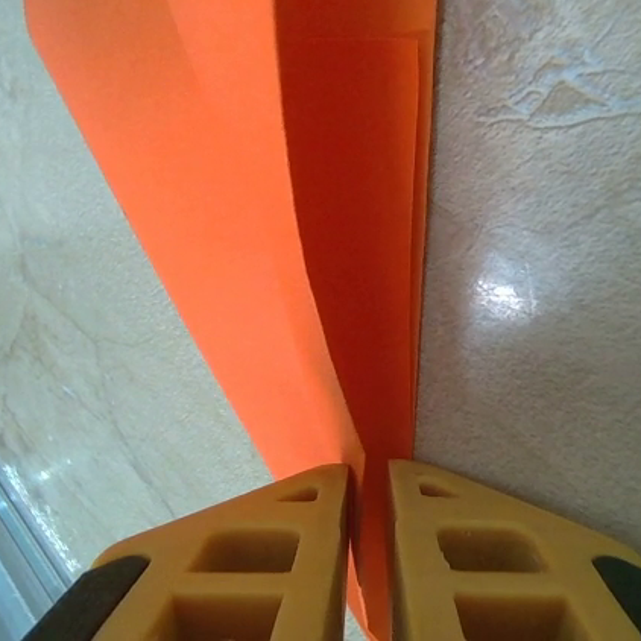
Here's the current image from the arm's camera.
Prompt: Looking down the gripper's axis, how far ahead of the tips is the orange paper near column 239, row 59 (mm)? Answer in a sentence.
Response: The approach depth from the fingertips to the orange paper near column 239, row 59 is about 24 mm.

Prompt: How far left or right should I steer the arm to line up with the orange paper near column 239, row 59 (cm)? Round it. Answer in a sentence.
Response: Centering the tool tip on the orange paper near column 239, row 59 calls for a sideways translation of 2 cm to the left.

